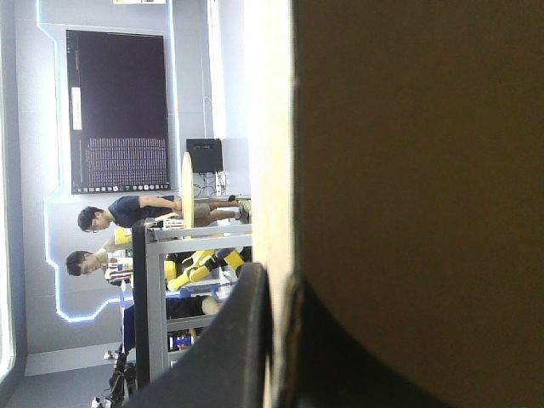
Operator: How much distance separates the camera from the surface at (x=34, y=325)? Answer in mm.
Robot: Its depth is about 4263 millimetres.
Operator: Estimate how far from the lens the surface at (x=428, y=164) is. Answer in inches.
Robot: About 3.3 inches from the camera.
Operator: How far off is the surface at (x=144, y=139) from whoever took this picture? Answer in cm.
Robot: Roughly 441.8 centimetres from the viewpoint.
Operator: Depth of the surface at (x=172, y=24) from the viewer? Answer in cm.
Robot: Depth: 450.4 centimetres.
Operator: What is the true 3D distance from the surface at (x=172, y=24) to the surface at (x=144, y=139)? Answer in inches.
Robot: Somewhere around 50.1 inches.
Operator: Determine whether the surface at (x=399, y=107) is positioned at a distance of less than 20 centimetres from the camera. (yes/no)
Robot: yes
